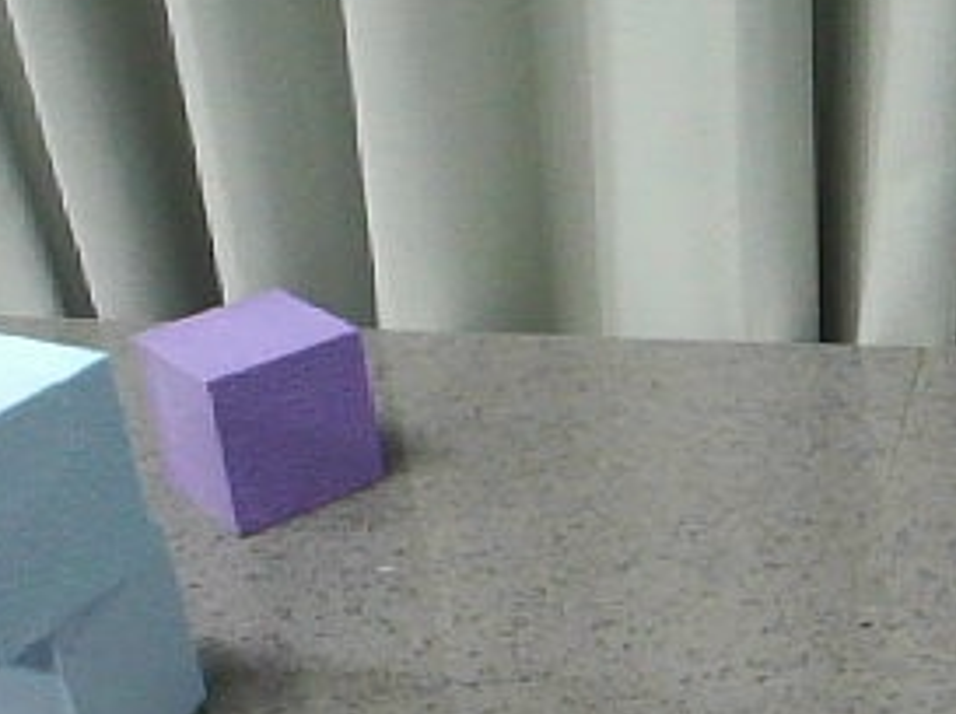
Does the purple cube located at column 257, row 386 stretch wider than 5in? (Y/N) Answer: N
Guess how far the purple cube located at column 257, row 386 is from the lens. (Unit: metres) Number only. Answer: 0.581
